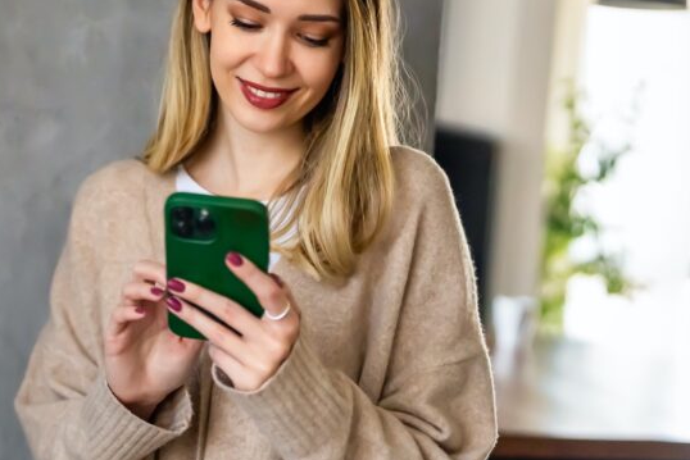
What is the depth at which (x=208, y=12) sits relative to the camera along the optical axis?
1276mm

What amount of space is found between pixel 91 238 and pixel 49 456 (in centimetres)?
23

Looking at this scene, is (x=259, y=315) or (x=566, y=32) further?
(x=566, y=32)

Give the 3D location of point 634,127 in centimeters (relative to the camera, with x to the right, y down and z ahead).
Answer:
(144, -51, 639)

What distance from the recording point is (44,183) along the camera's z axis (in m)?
1.56

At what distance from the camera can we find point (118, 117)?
5.14 feet

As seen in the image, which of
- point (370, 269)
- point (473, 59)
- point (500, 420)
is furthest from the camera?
point (473, 59)

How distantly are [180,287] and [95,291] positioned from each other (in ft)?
0.94

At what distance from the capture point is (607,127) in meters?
6.26

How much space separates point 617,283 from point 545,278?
0.40 meters

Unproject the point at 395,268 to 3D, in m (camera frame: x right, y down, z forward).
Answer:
(0.05, 0.04, 1.29)

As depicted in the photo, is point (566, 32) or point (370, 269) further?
point (566, 32)

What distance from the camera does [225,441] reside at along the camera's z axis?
126 cm

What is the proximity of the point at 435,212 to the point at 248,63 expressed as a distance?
25 centimetres

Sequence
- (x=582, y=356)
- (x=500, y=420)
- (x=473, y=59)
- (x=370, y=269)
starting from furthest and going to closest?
(x=473, y=59) > (x=582, y=356) > (x=500, y=420) > (x=370, y=269)

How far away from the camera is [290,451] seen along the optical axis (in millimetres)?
1141

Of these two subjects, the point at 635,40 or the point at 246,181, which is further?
the point at 635,40

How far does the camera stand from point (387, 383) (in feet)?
4.30

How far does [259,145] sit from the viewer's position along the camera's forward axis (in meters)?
1.33

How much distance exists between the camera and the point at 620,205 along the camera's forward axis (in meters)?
6.47

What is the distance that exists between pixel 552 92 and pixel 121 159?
4770mm

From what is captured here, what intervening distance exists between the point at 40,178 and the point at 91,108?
0.11 m

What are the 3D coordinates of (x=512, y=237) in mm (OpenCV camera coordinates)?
(750, 35, 5710)
